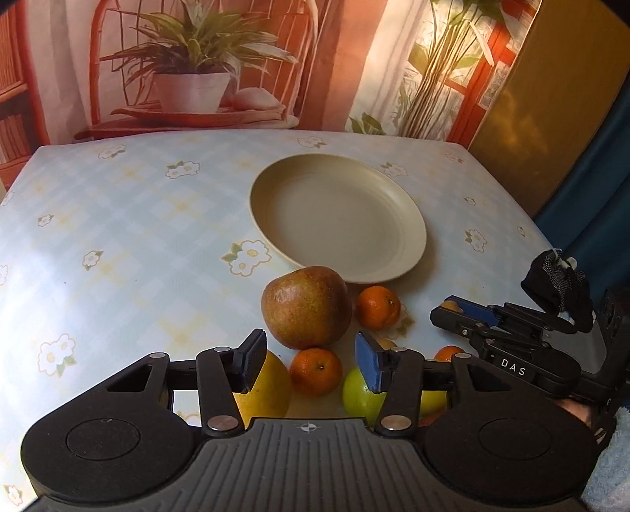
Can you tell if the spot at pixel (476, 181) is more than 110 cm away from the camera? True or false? False
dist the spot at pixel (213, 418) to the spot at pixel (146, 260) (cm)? About 23.8 cm
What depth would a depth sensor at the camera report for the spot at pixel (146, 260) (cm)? About 25.5 cm
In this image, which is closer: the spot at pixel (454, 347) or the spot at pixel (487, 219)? The spot at pixel (454, 347)
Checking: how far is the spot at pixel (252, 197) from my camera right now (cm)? About 29.5 cm
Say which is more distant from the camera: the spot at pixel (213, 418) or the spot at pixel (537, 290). The spot at pixel (537, 290)
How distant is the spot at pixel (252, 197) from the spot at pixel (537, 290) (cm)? About 39.2 cm
